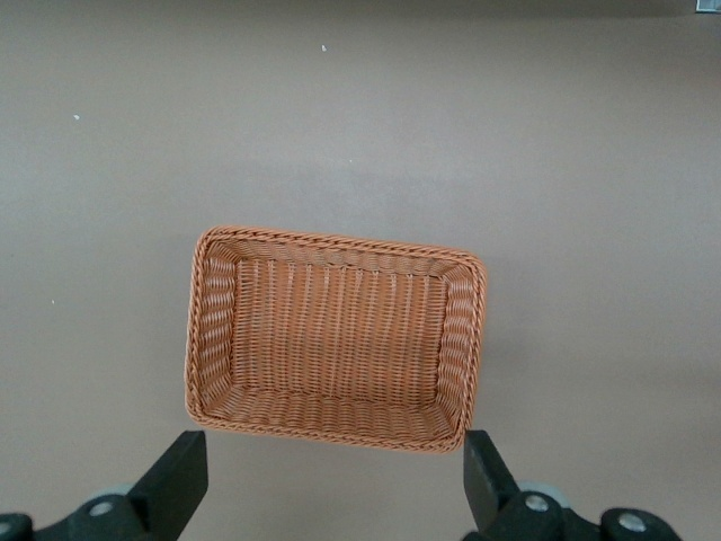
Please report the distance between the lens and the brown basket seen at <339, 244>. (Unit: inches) ~19.2 inches
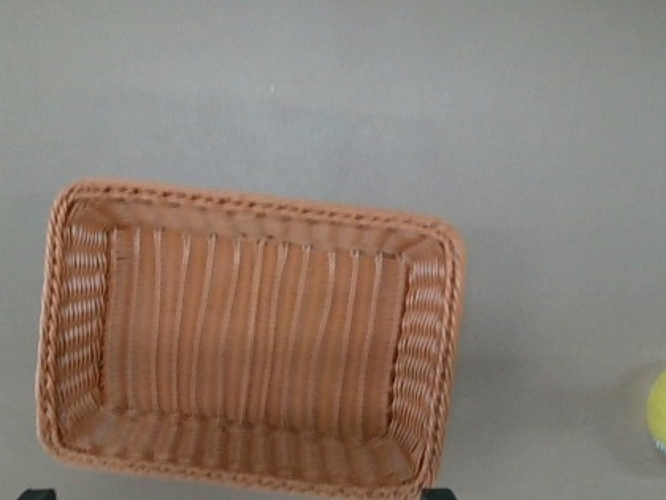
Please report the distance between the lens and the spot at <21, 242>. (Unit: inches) ~21.7 inches
